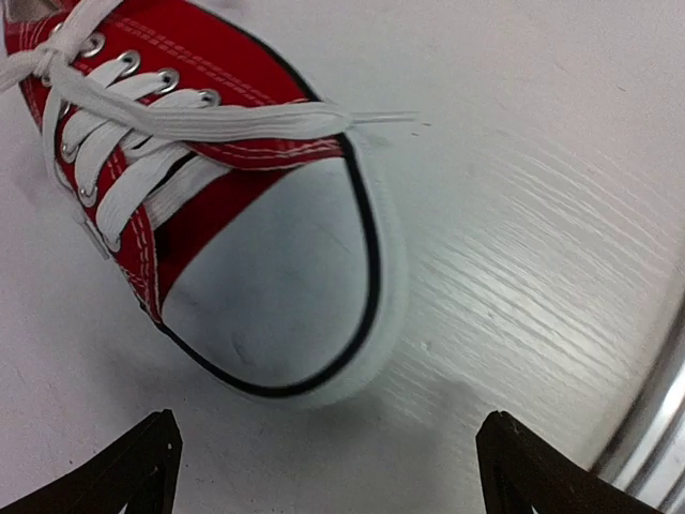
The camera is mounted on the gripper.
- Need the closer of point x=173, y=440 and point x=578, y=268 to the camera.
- The nearer one is point x=173, y=440.
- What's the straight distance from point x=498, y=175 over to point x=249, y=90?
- It comes to 8.7 centimetres.
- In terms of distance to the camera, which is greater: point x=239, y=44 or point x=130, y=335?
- It's point x=130, y=335.
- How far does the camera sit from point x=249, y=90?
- The depth is 9.1 centimetres.
